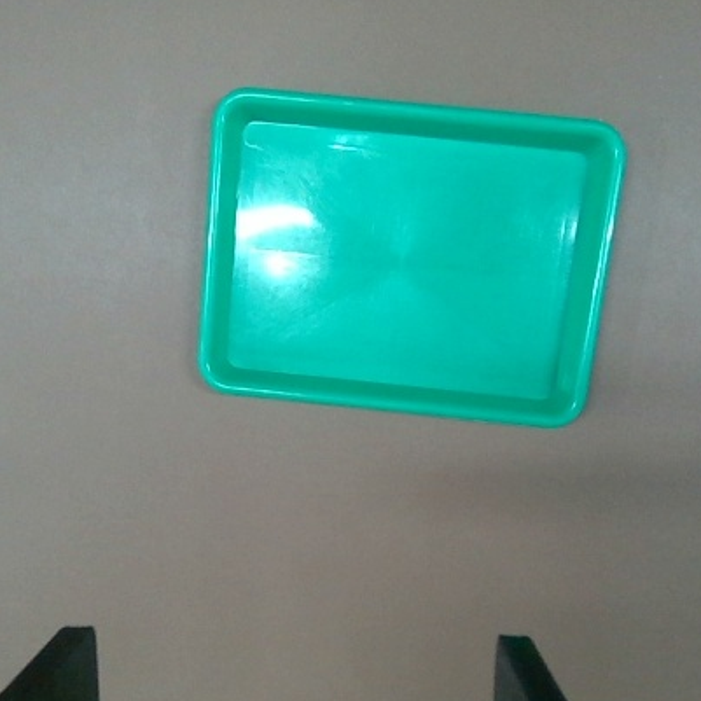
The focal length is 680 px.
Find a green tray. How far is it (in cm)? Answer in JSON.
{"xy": [409, 254], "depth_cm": 59.1}
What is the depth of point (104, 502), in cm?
64.4
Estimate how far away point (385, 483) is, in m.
0.629
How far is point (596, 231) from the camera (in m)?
0.563
